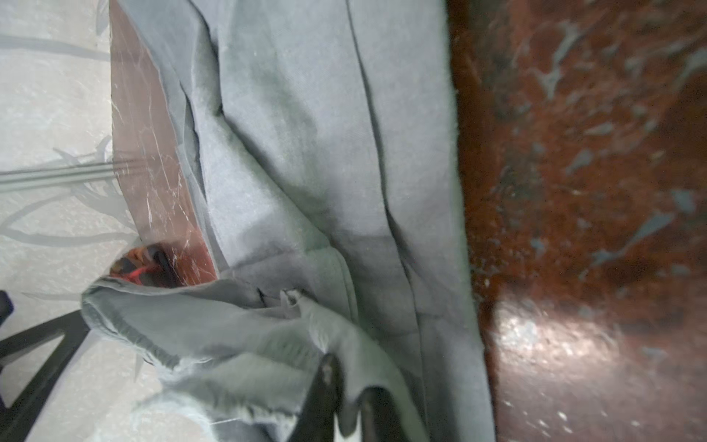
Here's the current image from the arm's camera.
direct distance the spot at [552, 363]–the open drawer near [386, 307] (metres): Not in the image
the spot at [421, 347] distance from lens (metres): 0.123
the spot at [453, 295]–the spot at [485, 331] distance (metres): 0.019
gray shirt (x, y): [306, 153]
